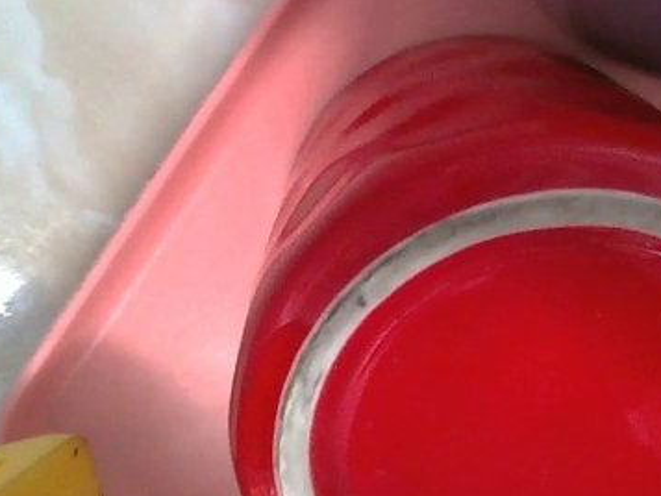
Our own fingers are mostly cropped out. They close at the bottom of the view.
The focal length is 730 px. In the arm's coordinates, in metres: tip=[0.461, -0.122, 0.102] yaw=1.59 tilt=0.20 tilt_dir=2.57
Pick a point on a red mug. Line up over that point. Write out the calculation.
Red mug: at (547, 352)
Where the gripper would land: (443, 477)
Gap right in the image ≈ 0.010 m
Gap up in the image ≈ 0.021 m
Image right, in the arm's axes = (cos(yaw), sin(yaw)) = (cos(1.59), sin(1.59)) = (-0.019, 1.000)
Image up, in the arm's axes = (-sin(yaw), cos(yaw)) = (-1.000, -0.019)
Move = gap right × image right + gap up × image up = 0.010 × (-0.019, 1.000) + 0.021 × (-1.000, -0.019) = (-0.021, 0.010) m
New position = tip + move = (0.461, -0.122) + (-0.021, 0.010) = (0.440, -0.112) m
Distance to move = √((-0.021)² + 0.010²) = 0.023 m
Already lined up (within 0.02 m)? 0.023 ≥ 0.02, so no
